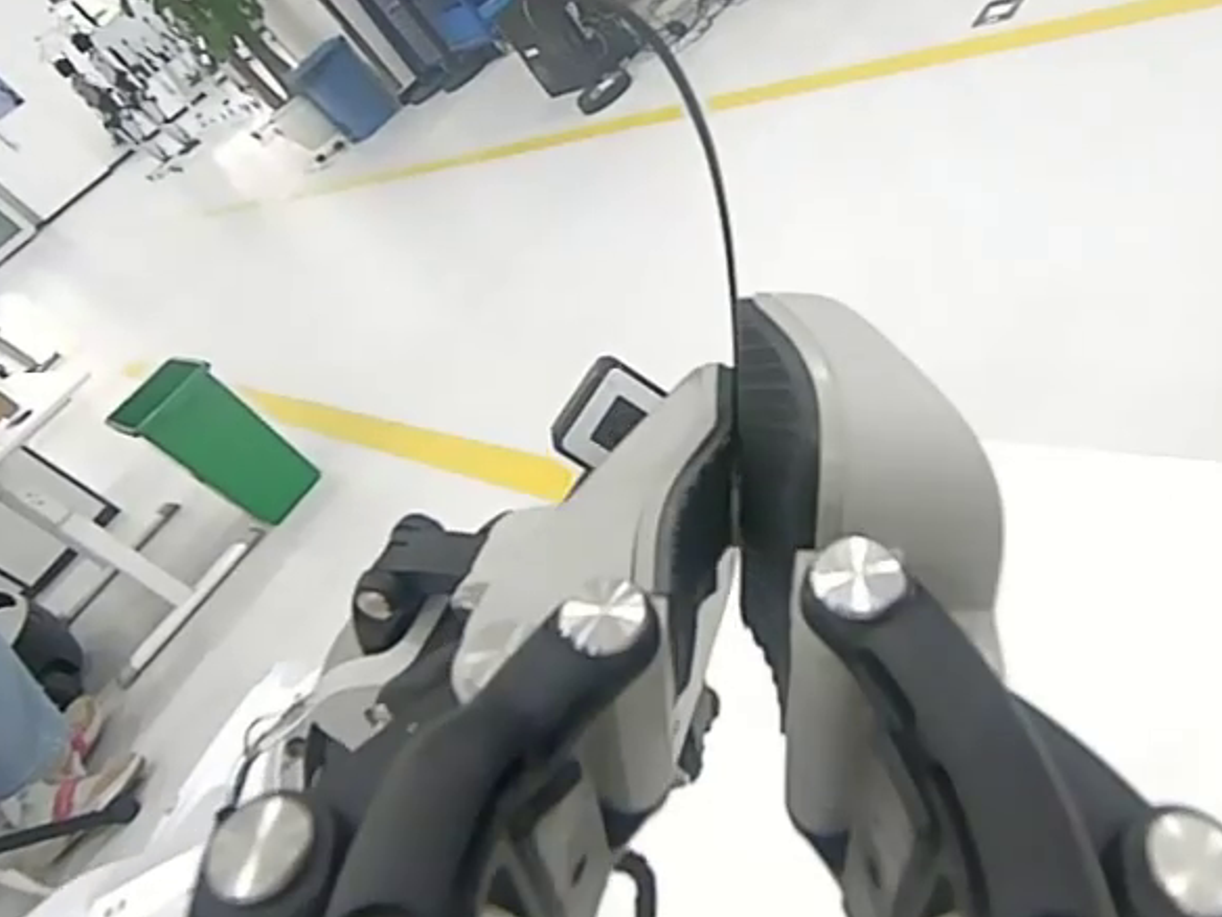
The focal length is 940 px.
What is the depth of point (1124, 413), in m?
1.40
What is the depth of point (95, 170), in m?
6.88
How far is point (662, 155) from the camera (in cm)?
309.8
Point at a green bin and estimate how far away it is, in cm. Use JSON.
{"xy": [176, 407], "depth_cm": 248.9}
